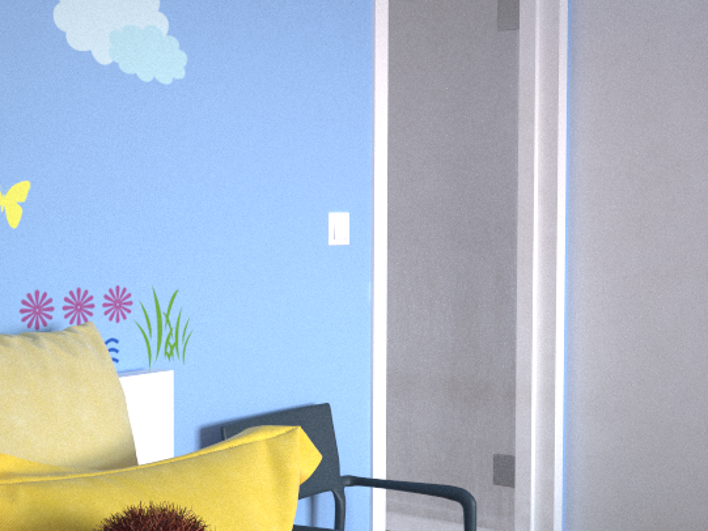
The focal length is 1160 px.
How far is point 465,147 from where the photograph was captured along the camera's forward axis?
3890mm

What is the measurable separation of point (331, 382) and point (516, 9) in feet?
5.11

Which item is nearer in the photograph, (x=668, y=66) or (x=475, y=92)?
(x=668, y=66)

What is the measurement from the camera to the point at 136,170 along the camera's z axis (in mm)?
2336

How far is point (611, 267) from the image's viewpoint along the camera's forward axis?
12.2 ft

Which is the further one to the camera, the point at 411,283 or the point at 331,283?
the point at 411,283

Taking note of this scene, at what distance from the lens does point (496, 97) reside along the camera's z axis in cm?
382

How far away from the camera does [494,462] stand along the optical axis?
386 cm

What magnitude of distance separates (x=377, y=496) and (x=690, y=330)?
1190 millimetres

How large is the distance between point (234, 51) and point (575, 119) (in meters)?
1.57

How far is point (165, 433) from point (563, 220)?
1.85 metres

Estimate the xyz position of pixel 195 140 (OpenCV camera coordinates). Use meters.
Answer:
(-0.34, -0.27, 2.46)

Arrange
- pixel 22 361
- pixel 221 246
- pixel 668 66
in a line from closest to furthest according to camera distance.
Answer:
pixel 22 361 → pixel 221 246 → pixel 668 66

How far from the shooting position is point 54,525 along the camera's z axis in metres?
1.43

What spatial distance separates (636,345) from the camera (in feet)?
12.0

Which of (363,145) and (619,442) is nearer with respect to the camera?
(363,145)

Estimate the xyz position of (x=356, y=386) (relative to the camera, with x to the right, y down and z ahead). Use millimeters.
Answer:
(7, 306, 2931)

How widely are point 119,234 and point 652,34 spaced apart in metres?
2.02

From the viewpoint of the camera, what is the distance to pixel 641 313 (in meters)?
3.65

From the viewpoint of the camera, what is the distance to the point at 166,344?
2416 mm

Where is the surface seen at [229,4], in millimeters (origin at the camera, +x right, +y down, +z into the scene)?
(-272, -571, 2533)

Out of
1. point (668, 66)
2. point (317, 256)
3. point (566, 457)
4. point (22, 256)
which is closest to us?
point (22, 256)

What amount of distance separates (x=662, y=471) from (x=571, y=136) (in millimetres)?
1107
